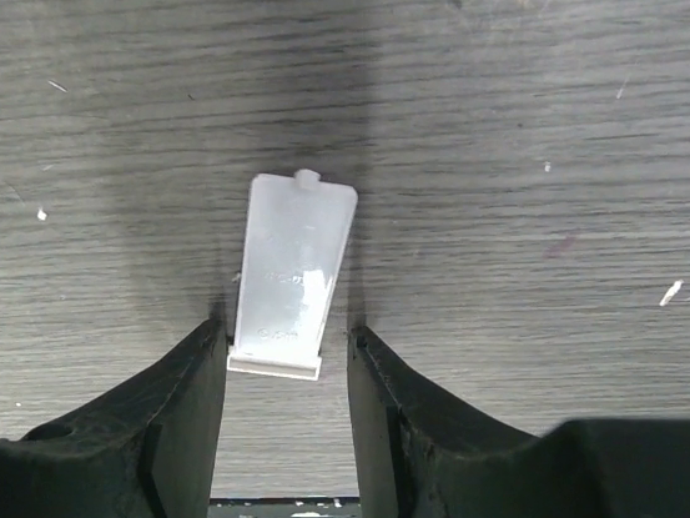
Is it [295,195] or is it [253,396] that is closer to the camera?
[295,195]

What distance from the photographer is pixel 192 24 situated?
0.332 ft

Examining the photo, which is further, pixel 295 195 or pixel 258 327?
pixel 258 327

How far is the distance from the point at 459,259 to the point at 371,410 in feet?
0.169

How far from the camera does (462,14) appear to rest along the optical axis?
0.103 m

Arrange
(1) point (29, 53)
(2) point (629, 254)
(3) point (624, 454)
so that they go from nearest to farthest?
(3) point (624, 454) → (1) point (29, 53) → (2) point (629, 254)

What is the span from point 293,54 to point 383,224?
44 millimetres

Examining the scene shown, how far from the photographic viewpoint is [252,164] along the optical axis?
0.119m

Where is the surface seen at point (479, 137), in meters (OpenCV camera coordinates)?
(0.028, -0.026, 0.118)

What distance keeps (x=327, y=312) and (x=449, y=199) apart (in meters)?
0.044

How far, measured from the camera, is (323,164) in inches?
4.72

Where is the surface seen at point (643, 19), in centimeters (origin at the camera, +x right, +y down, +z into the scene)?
(5.5, -4.4, 10.6)

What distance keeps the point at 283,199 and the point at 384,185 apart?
2.3 cm

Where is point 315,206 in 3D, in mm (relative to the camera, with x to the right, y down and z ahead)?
(-7, -12, 125)

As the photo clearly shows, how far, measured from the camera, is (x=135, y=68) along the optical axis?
105 mm

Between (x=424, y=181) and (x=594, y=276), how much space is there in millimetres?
53

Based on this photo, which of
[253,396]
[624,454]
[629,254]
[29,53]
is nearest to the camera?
[624,454]

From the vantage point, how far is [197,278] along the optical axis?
0.137 metres

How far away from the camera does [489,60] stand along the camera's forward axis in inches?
4.27

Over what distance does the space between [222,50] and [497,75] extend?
0.054 meters

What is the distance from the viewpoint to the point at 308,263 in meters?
0.134

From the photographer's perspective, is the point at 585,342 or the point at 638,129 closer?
the point at 638,129

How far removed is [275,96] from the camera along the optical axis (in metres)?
0.110
